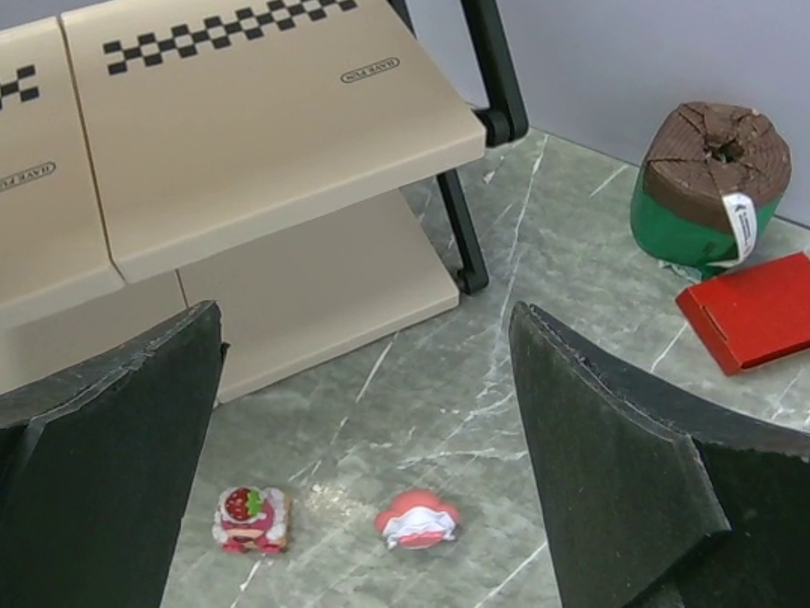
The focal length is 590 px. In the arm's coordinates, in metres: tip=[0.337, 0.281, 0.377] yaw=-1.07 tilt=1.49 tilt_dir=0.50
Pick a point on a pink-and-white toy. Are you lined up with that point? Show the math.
Pink-and-white toy: pixel (415, 521)
Where the gripper would land if it went straight down: (396, 530)
Gap right in the image ~ 0.013 m
Gap up in the image ~ 0.005 m
Image right, in the arm's axes = (cos(yaw), sin(yaw)) = (cos(-1.07), sin(-1.07)) = (0.480, -0.877)
Image up, in the arm's axes = (-sin(yaw), cos(yaw)) = (0.877, 0.480)
Move = gap right * image right + gap up * image up = 0.013 * (0.480, -0.877) + 0.005 * (0.877, 0.480) = (0.011, -0.009) m
New position = tip + move = (0.337, 0.281) + (0.011, -0.009) = (0.348, 0.272) m
Distance to move = sqrt(0.011**2 + (-0.009)**2) = 0.014 m
Lined up (within 0.02 m)? 0.014 < 0.02, so yes
